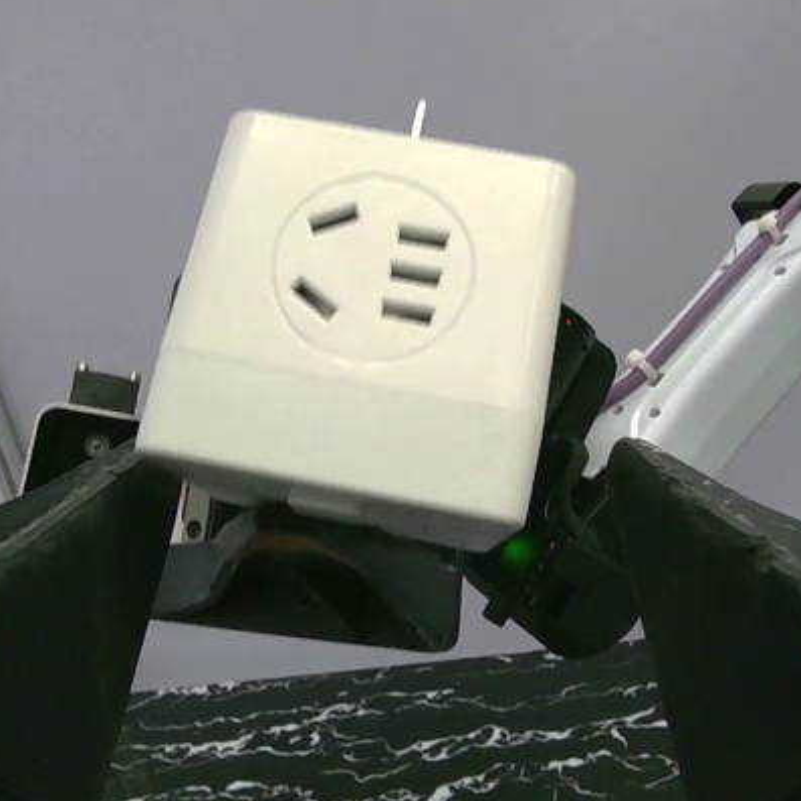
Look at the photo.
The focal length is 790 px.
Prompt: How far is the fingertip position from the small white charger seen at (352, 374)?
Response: 0.042 meters

